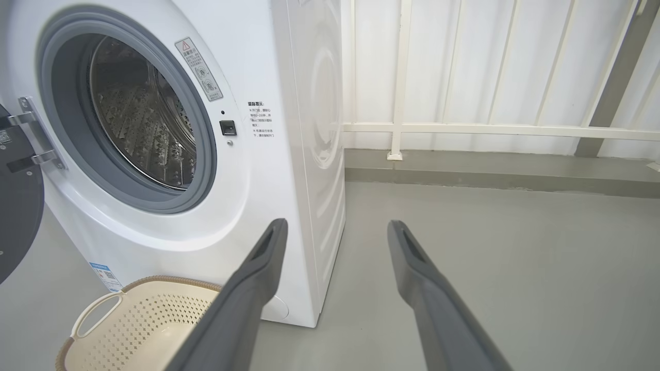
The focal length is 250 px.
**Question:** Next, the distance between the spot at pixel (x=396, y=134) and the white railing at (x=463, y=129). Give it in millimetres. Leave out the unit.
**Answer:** 281

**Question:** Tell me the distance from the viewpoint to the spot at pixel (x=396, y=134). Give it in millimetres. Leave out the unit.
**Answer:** 1141

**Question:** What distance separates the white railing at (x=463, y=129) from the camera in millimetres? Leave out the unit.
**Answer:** 1078

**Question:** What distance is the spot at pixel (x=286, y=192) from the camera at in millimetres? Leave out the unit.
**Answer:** 372

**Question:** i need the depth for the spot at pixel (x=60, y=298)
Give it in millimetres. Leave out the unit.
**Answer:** 659

